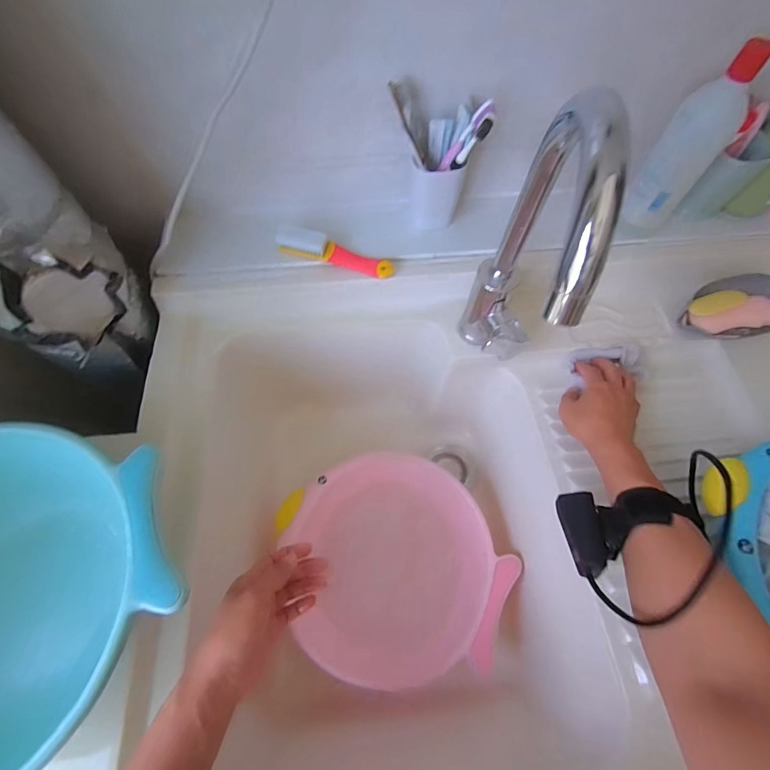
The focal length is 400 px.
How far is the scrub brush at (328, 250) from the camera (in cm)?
52.5
